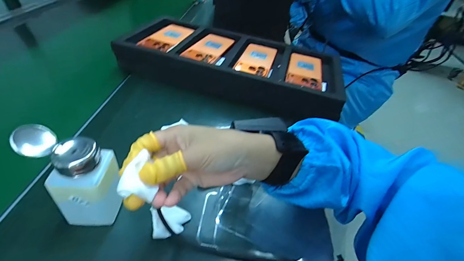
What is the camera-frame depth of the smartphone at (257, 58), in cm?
55.7
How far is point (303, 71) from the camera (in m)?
0.527
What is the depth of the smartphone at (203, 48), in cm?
56.4
